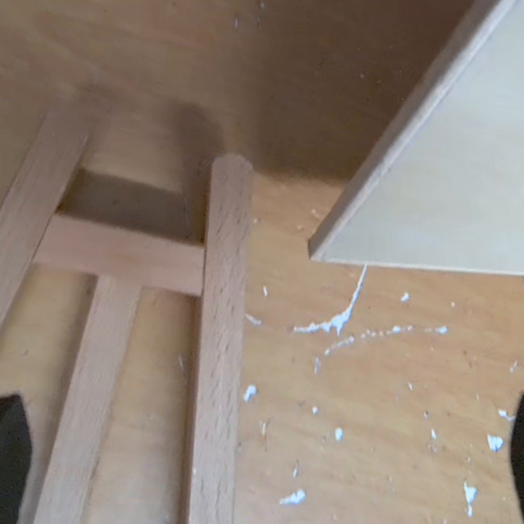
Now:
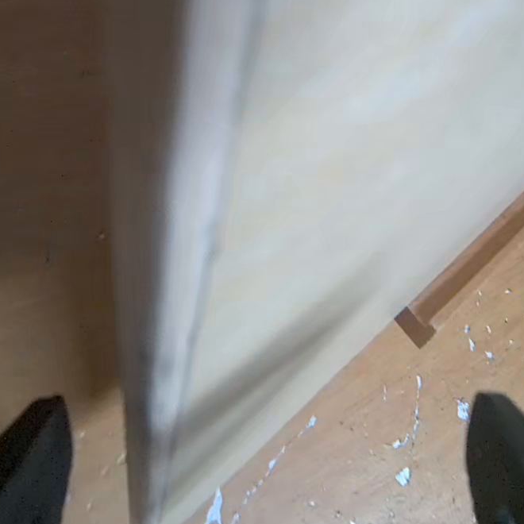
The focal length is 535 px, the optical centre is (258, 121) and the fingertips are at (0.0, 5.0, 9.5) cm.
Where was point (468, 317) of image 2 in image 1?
out of view
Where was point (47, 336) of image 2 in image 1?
[293, 109]
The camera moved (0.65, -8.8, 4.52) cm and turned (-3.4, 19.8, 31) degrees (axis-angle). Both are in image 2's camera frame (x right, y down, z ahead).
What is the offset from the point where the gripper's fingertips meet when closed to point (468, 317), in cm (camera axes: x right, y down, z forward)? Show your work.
Match in image 1: out of view, so can't triangulate
Estimated depth ≈ 31.7 cm
Right of the camera ≈ 12.3 cm
Down from the camera ≈ 10.8 cm
Offset = (right, down, depth) − fingertips = (12.3, 10.8, 31.7) − (0.0, 5.0, 9.5) = (12.3, 5.8, 22.2) cm
If I closed now, would that point be between the fingertips? no
